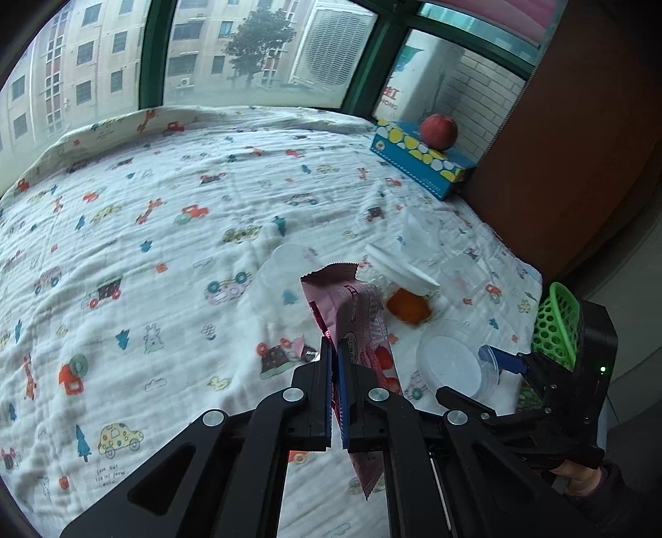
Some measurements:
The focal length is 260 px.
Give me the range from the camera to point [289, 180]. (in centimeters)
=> Approx. 37.9 cm.
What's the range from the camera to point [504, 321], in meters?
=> Approx. 0.311 m.
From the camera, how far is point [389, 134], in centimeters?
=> Approx. 49.5 cm.
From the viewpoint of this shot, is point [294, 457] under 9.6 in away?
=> Yes.
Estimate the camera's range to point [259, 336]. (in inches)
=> Approx. 8.2 in.
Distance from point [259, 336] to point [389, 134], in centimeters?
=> Approx. 51.3 cm.
